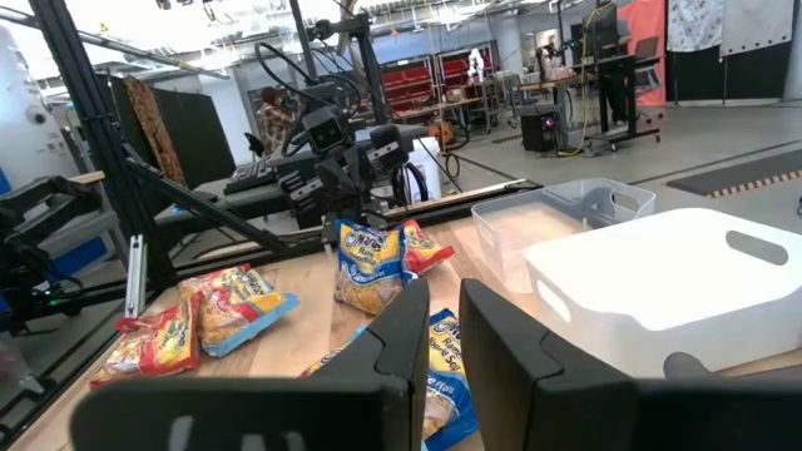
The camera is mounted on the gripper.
Someone directly in front of the camera, looking back at it, wants to face the white bin located at (x=672, y=282). Should they turn right or left?
left
If only the left half of the picture were kept, would the white bin located at (x=672, y=282) be cropped out?
yes
